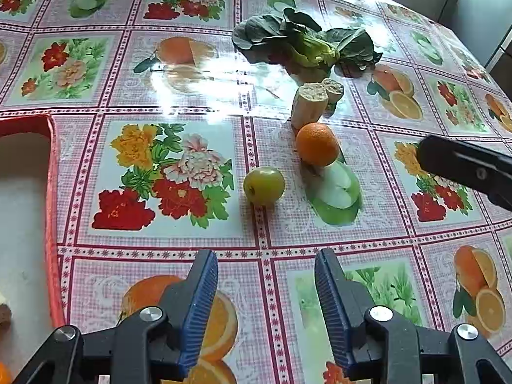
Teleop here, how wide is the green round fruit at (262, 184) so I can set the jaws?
approx. 0.03 metres

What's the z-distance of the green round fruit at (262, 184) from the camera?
approx. 0.19 metres

